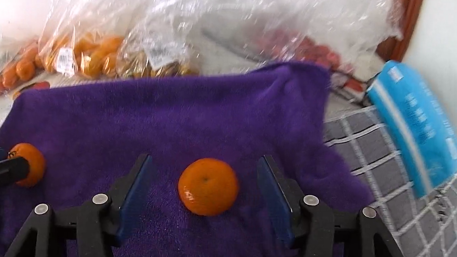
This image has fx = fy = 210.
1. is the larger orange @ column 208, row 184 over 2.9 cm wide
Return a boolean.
True
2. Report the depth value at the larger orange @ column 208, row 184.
0.131 m
